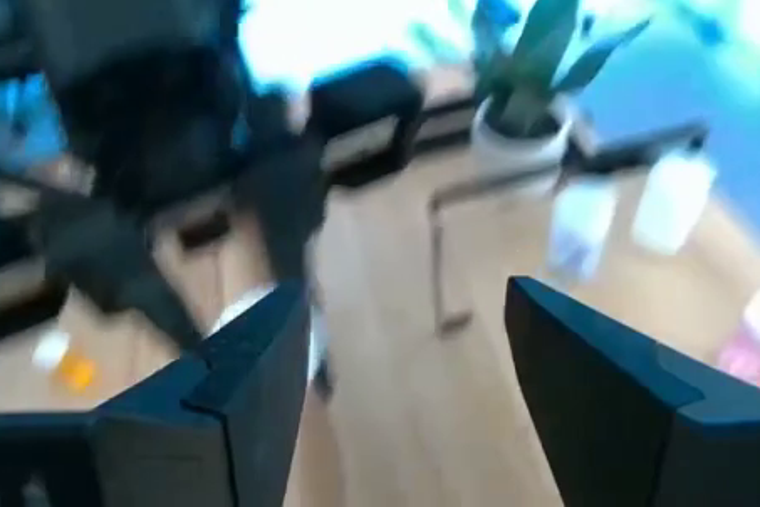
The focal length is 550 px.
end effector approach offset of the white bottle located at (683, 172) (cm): 22
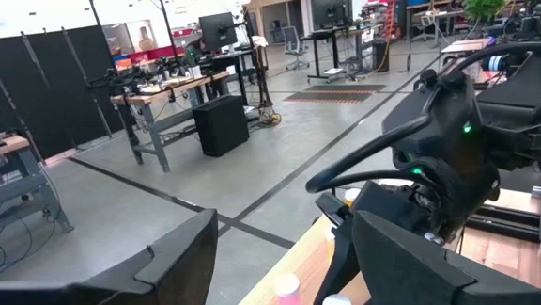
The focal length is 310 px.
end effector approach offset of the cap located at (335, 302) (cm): 13
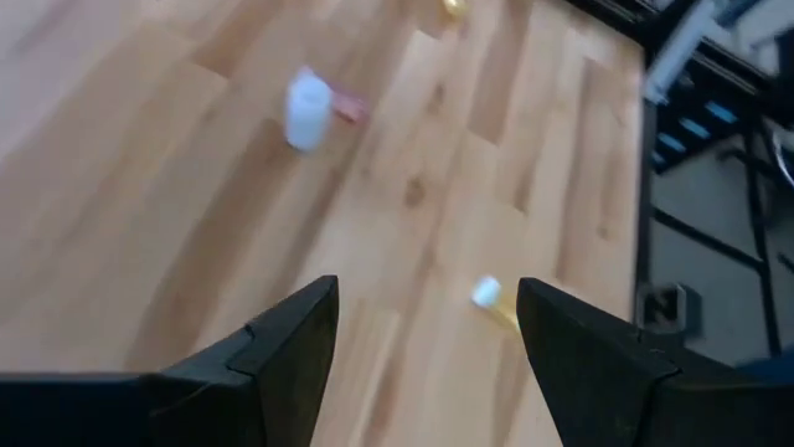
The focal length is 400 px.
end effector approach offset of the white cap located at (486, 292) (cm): 22
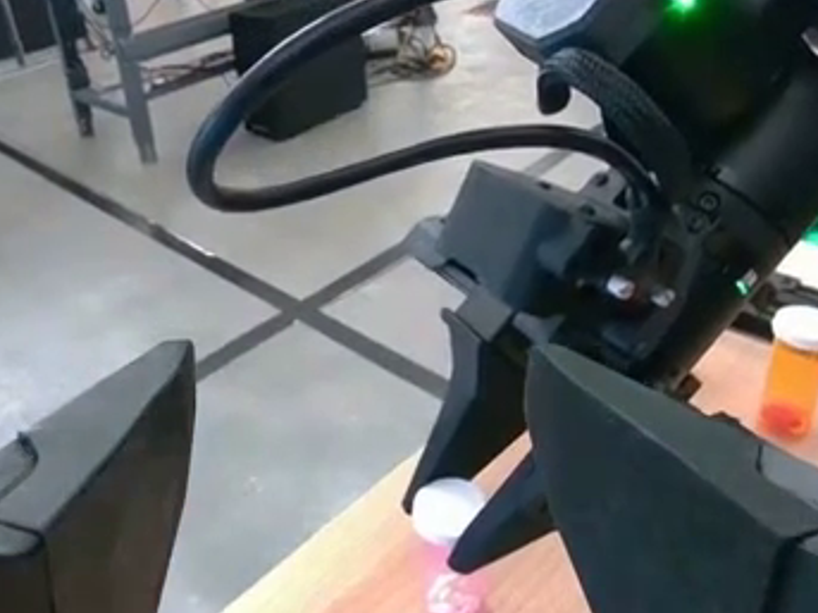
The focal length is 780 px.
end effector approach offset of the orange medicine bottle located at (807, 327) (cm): 22
